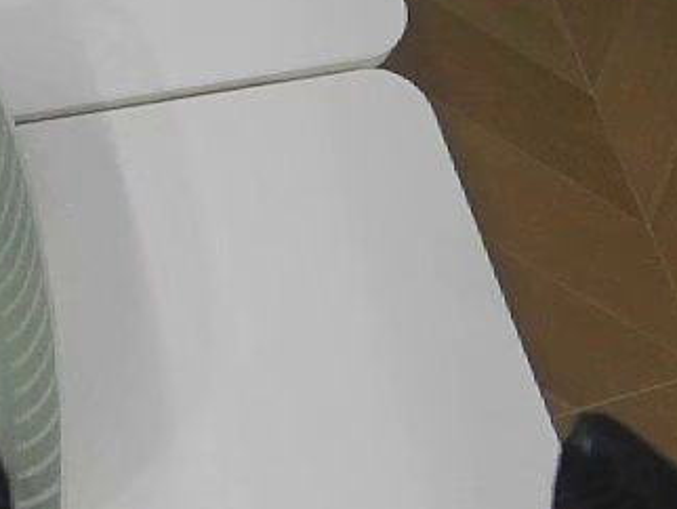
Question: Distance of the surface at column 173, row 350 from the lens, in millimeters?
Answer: I'd estimate 432 mm.

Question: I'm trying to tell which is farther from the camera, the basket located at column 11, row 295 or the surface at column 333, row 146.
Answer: Probably the surface at column 333, row 146.

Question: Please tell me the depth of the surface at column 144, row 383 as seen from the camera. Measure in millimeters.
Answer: Roughly 424 mm.

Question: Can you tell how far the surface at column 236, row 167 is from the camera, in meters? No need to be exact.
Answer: Estimated at 0.47 m.

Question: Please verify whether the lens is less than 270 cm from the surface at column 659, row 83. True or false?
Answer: true

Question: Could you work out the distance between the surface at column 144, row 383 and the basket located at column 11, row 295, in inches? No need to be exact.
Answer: About 3 in.

